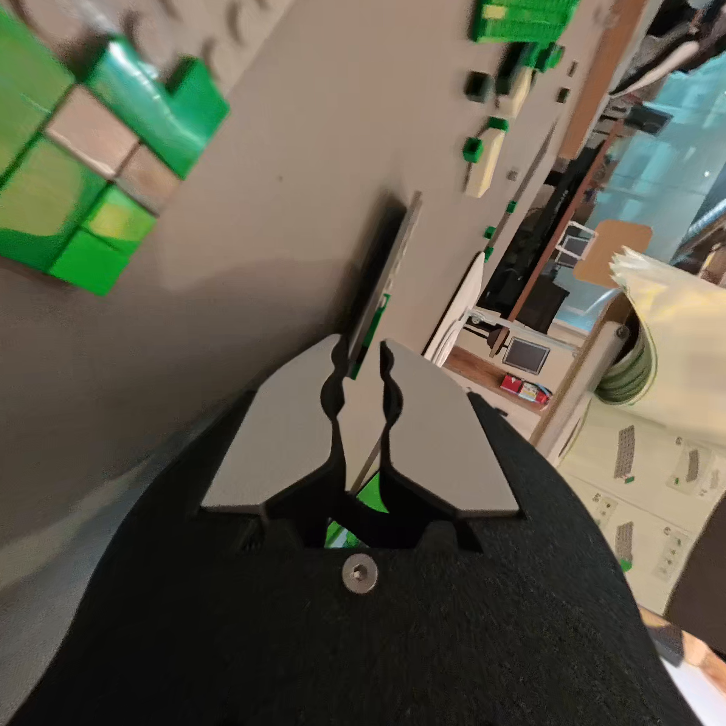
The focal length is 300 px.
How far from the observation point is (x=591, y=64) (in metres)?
0.382

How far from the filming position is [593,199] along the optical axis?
3690 millimetres

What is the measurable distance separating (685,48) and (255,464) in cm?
71.4

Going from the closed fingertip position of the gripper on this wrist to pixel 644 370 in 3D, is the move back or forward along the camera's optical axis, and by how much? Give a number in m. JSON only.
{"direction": "forward", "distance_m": 0.125}

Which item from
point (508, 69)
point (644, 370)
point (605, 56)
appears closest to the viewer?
point (508, 69)

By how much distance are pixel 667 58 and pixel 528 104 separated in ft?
1.334

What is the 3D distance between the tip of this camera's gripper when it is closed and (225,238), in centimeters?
8.0

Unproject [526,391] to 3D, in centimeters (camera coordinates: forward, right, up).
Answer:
(217.1, 116.6, -20.6)

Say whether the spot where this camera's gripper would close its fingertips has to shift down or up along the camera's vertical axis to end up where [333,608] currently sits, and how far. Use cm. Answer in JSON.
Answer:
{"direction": "down", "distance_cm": 4.6}

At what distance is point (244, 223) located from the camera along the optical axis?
75 mm

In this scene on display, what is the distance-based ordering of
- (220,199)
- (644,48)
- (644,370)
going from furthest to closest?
(644,48) → (644,370) → (220,199)

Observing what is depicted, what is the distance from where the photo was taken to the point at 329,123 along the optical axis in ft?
0.273

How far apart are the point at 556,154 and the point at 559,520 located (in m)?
0.659

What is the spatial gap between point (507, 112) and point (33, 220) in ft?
0.745

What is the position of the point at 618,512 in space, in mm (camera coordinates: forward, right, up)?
(332, 279, -164)

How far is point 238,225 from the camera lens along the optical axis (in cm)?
7.4

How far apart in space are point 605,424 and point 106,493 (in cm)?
40.8

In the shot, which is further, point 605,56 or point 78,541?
point 605,56

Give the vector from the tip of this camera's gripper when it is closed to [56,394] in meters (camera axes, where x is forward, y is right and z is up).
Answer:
(-0.086, -0.058, -0.015)

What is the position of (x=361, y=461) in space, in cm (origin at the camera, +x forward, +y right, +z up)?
(33.7, -0.2, -10.9)

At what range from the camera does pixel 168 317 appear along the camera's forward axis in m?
0.070

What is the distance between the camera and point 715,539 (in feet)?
1.081

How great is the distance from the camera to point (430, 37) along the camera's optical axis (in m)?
0.102

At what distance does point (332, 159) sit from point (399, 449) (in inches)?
3.34

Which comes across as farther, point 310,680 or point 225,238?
point 225,238

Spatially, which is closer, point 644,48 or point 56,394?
point 56,394

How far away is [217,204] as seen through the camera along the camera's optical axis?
67 mm
